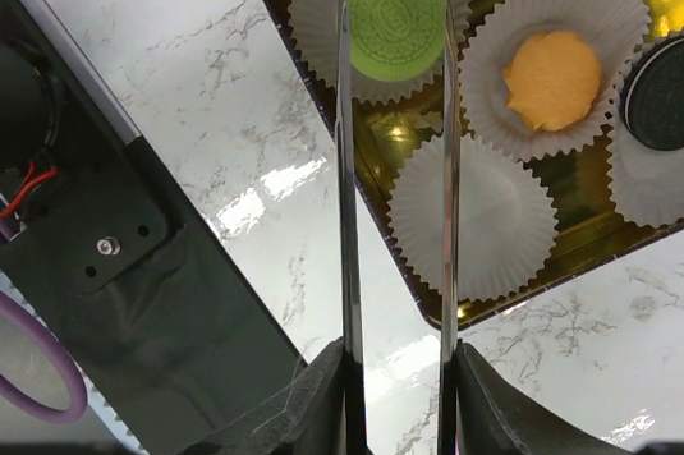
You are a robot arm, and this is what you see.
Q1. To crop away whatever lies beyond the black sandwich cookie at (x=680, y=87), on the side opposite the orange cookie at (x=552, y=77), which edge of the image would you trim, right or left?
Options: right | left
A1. right

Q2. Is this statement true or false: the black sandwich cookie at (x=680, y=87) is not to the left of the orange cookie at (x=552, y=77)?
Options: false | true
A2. true

